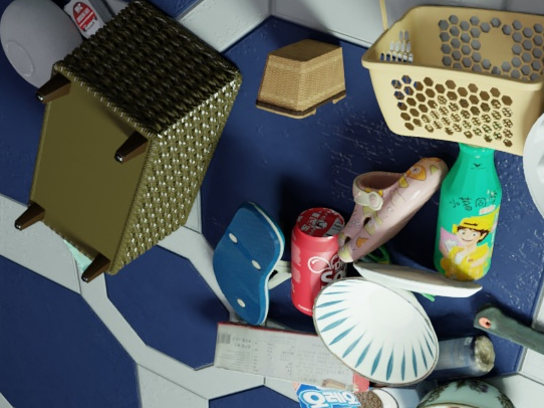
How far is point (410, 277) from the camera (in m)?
1.103
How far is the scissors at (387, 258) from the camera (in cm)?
121.6
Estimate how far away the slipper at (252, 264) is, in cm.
129.6
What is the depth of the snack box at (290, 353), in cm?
136.2
